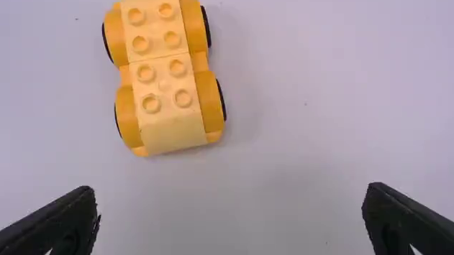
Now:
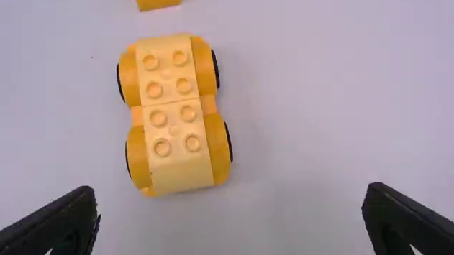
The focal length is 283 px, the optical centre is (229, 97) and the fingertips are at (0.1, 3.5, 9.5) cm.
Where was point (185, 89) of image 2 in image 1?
[173, 43]
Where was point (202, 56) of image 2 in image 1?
[191, 11]
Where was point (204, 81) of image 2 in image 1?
[194, 38]
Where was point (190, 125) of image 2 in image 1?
[180, 80]
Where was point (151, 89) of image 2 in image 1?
[138, 44]
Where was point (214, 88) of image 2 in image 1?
[205, 46]
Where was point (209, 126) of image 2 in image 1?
[201, 84]
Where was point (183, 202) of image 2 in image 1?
[177, 163]
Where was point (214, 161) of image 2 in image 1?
[206, 118]
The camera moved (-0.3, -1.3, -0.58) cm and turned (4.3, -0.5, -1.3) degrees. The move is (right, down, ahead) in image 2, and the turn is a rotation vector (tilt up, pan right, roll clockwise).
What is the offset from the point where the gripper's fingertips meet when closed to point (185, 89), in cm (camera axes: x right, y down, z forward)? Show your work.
Same point in image 1: (173, 43)
Lens distortion: small
Corrected for the turn = (173, 43) rotated by (-4.3, 0.5, 1.3) degrees = (177, 64)
Disparity in y = 64 − 89 = -25 px
Pixels from centre = 64 − 97 = -33 px
Depth = (focal length × move down − pixels from centre × move ahead) / disparity = (283 × (-1.3) − (-33) × (-0.58)) / (-25) = (-367.9 − 19.14) / (-25) = -387.04 / (-25) = 15.5 cm
Right of the camera = (x − centre x) × depth / focal length = (185 − 229) × 15.5 / 283 = -2.4 cm
Down from the camera = (y − centre y) × depth / focal length = (89 − 97) × 15.5 / 283 = -0.4 cm
Offset = (right, down, depth) − fingertips = (-2.4, -0.4, 15.5) − (0.1, 3.5, 9.5) = (-2.5, -3.9, 6.0) cm
Would the fingertips close on that exact spot? no
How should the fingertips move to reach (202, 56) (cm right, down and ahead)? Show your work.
Same point in image 1: (191, 11)
Lens distortion: small
Corrected for the turn = (191, 11) rotated by (-4.3, 0.5, 1.3) degrees = (196, 33)
Disparity in y = 33 − 56 = -23 px
Pixels from centre = 33 − 97 = -64 px
Depth = (focal length × move down − pixels from centre × move ahead) / disparity = (283 × (-1.3) − (-64) × (-0.58)) / (-23) = (-367.9 − 37.12) / (-23) = -405.02 / (-23) = 17.6 cm
Right of the camera = (x − centre x) × depth / focal length = (202 − 229) × 17.6 / 283 = -1.7 cm
Down from the camera = (y − centre y) × depth / focal length = (56 − 97) × 17.6 / 283 = -2.5 cm
Offset = (right, down, depth) − fingertips = (-1.7, -2.5, 17.6) − (0.1, 3.5, 9.5) = (-1.8, -6.0, 8.1) cm
Would the fingertips close on that exact spot? no
